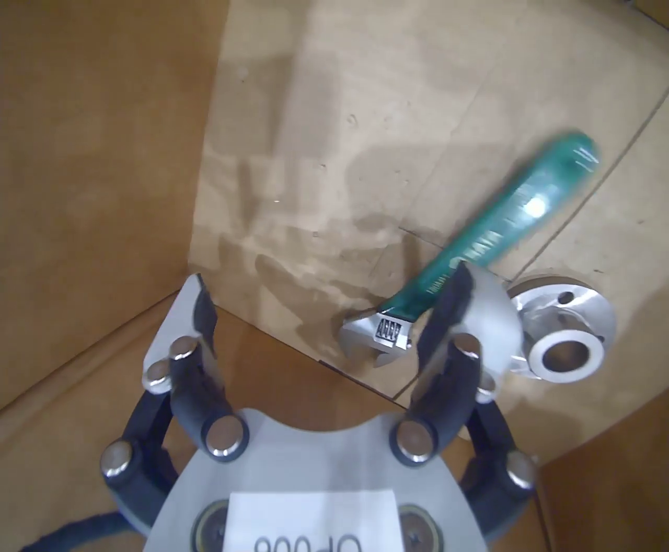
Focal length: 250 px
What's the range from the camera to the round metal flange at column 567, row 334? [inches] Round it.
4 inches.
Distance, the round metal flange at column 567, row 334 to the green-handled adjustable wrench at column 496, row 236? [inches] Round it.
2 inches.
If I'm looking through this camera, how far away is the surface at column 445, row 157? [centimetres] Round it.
10 centimetres.
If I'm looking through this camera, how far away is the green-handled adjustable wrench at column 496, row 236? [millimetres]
104 millimetres.
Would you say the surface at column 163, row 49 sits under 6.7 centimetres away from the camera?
Nope.
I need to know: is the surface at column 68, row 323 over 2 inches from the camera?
Yep.
